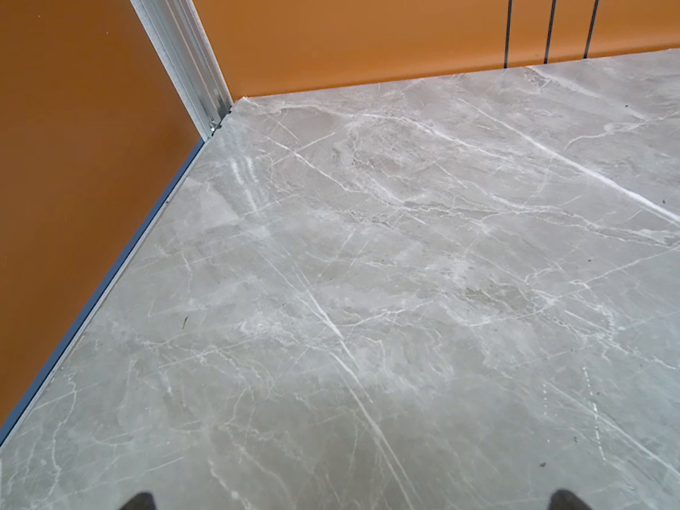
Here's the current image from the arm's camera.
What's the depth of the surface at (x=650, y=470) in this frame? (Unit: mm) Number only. 153
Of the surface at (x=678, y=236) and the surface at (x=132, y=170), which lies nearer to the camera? surface at (x=678, y=236)
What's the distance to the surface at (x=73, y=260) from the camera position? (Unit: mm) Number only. 339
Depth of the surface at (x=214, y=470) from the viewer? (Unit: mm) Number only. 197
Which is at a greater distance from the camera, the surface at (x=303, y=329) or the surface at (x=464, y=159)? surface at (x=464, y=159)
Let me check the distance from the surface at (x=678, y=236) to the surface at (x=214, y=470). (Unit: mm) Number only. 286
